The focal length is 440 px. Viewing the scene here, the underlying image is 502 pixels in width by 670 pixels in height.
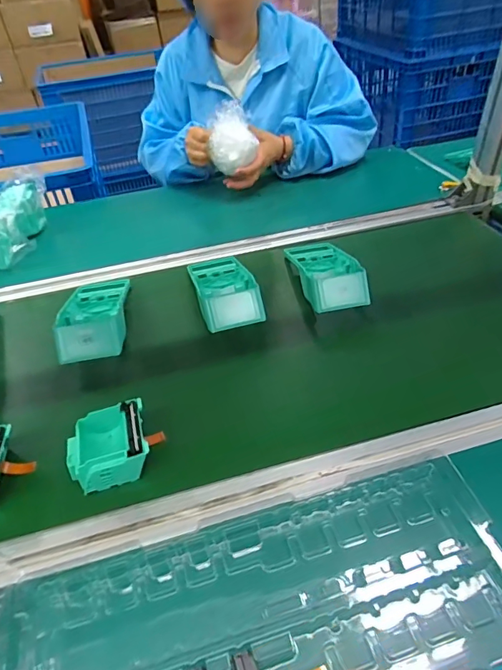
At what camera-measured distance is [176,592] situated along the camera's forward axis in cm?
36.0

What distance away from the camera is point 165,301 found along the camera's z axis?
667mm

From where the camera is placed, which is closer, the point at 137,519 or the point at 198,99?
the point at 137,519

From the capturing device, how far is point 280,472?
17.24 inches

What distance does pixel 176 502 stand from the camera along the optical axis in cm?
42.4

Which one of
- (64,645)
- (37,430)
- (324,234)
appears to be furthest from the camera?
(324,234)

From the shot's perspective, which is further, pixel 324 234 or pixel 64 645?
pixel 324 234

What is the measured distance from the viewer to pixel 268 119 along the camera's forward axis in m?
0.995

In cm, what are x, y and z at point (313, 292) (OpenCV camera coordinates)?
(8.7, -5.9, 61.1)

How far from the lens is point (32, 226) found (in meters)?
0.841

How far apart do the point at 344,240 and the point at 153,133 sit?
0.541 m

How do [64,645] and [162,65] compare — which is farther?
[162,65]

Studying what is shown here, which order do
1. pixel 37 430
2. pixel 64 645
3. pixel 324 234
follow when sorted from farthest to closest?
pixel 324 234, pixel 37 430, pixel 64 645

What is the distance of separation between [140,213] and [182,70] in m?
0.367

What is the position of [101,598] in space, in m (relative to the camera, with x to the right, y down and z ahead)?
(-0.121, 0.214, 0.356)

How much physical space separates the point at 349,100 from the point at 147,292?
66.3 centimetres

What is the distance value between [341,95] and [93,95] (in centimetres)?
147.2

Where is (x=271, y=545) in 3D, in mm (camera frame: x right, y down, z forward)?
(18, 182, 379)

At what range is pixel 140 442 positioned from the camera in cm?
43.3

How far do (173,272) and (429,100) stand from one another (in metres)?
1.765

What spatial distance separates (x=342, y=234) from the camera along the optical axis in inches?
32.34

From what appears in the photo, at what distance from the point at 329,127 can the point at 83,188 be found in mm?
589

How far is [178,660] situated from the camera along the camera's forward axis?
1.037ft
